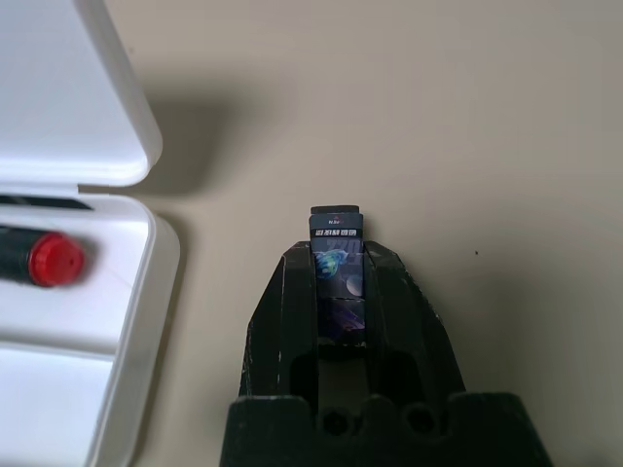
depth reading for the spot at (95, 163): 11.9 cm
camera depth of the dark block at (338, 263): 10.4 cm
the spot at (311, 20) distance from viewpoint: 16.3 cm
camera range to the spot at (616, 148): 12.1 cm
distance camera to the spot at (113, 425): 9.4 cm
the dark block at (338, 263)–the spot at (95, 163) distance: 8.2 cm
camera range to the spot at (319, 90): 14.6 cm
